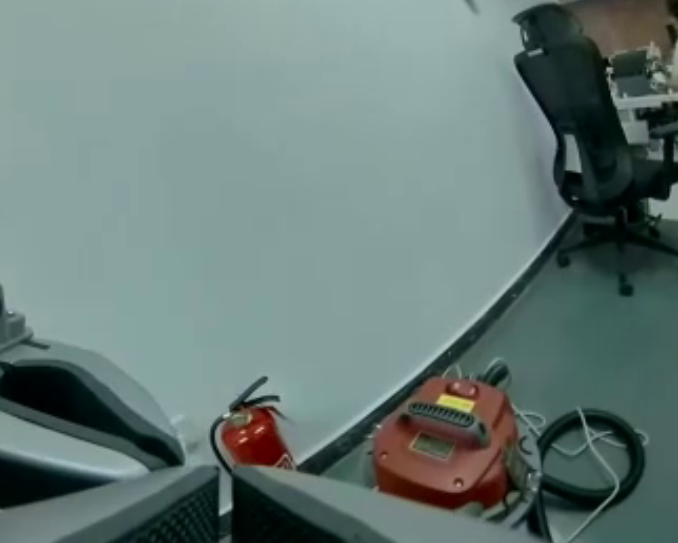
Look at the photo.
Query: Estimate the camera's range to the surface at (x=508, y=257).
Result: 1449 millimetres
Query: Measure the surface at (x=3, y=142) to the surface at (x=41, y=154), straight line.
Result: 87 millimetres
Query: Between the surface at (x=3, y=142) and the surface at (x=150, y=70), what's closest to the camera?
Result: the surface at (x=3, y=142)
